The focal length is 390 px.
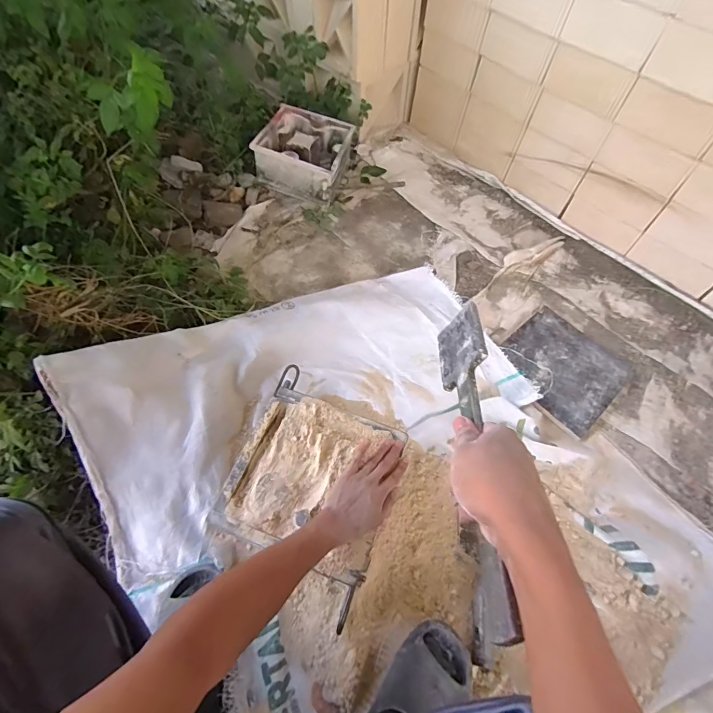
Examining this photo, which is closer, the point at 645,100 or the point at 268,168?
the point at 645,100

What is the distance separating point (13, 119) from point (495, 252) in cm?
109.4

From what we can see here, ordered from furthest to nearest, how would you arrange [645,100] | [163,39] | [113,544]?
[163,39] → [645,100] → [113,544]

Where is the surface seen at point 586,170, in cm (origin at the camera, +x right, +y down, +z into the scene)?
(57.7, -46.7, 97.9)

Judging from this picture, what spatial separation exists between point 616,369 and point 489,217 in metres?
0.536

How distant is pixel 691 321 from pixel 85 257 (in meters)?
1.355

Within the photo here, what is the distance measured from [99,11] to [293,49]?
56.6 centimetres

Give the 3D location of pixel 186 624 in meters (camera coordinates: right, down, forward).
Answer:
(-0.136, 0.214, 0.312)

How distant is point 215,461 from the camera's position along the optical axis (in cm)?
70.9

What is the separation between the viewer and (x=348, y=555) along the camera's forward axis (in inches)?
22.07

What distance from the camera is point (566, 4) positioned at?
82.5 cm

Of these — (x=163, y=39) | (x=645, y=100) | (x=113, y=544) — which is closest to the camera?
(x=113, y=544)

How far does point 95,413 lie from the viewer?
2.229ft

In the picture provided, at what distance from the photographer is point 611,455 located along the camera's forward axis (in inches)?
30.08

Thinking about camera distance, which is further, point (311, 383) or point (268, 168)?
point (268, 168)

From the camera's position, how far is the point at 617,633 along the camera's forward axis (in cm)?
60.8

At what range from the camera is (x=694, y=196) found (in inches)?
33.30

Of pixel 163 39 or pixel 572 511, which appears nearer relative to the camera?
pixel 572 511

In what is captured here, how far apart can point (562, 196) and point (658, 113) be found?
0.265 meters

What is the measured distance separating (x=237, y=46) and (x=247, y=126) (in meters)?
0.313

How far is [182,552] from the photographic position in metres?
0.645

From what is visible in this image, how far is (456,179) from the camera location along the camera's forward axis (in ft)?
3.935

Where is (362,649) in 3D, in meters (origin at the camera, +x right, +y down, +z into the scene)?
(0.010, 0.434, 0.577)
